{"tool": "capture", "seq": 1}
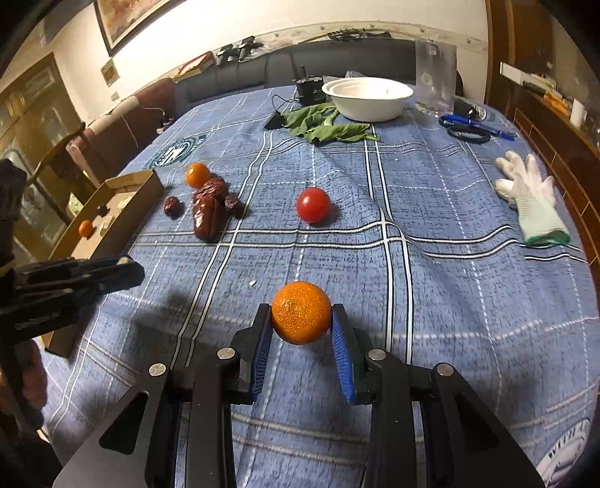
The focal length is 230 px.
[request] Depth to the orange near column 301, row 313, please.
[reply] Roughly 104 mm.
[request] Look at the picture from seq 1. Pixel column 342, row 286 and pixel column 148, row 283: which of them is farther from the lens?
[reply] Pixel column 148, row 283.
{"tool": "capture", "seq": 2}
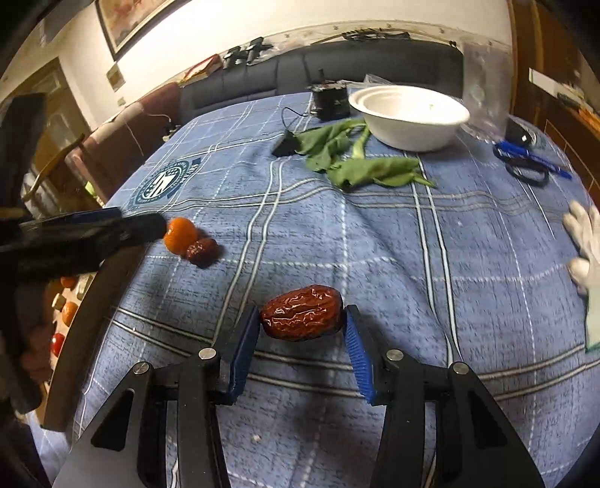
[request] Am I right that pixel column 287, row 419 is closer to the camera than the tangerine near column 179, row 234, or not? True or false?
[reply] True.
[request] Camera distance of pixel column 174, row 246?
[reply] Roughly 184 mm.
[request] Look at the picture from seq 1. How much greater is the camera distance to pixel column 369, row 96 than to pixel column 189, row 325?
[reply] Roughly 165 mm.
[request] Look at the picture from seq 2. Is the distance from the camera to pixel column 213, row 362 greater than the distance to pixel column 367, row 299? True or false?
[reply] False.
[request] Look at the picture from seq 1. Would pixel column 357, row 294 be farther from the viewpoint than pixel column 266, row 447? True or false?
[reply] True.
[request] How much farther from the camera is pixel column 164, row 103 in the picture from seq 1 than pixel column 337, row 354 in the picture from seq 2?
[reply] 1124 mm.
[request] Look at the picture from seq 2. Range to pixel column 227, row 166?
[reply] Roughly 290 mm.
